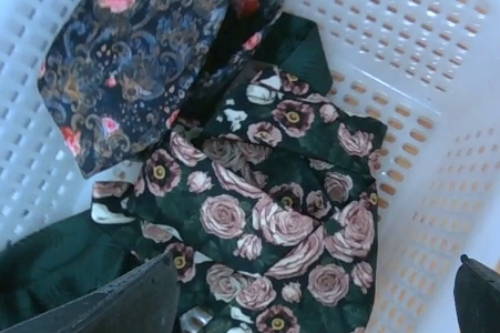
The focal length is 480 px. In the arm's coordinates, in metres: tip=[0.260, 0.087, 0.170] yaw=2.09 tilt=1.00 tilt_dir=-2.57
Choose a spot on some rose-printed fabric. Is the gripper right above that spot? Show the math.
Rose-printed fabric: pixel (140, 63)
Where the gripper would land: (330, 265)
Error right in the image ~ -0.097 m
Error up in the image ~ 0.102 m
Image right, in the arm's axes = (cos(yaw), sin(yaw)) = (cos(2.09), sin(2.09)) = (-0.496, 0.868)
Image up, in the arm's axes = (-sin(yaw), cos(yaw)) = (-0.868, -0.496)
Move = error right * image right + error up * image up = -0.097 * (-0.496, 0.868) + 0.102 * (-0.868, -0.496) = (-0.040, -0.135) m
Target = tip + move = (0.260, 0.087) + (-0.040, -0.135) = (0.220, -0.048) m
Length of the move = sqrt((-0.040)**2 + (-0.135)**2) = 0.141 m
Lined up (within 0.02 m)? 0.141 >= 0.02, so no
